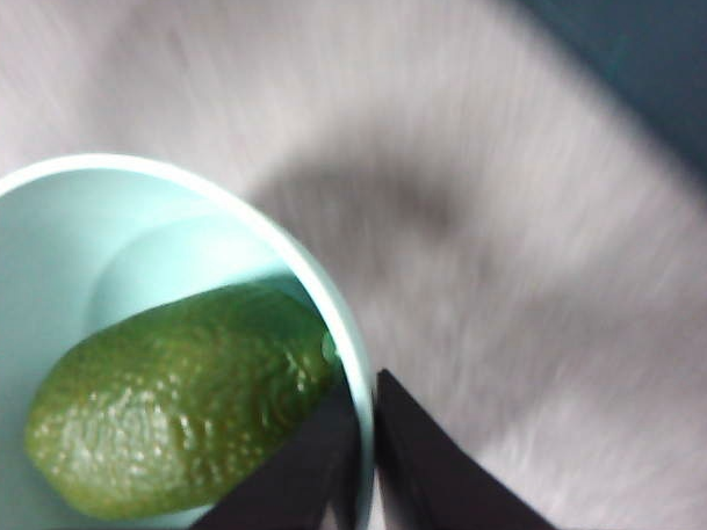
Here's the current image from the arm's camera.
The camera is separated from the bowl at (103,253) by 154 mm.
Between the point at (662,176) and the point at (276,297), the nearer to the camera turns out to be the point at (276,297).
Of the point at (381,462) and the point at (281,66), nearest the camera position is the point at (381,462).
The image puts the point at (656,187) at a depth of 156 mm.
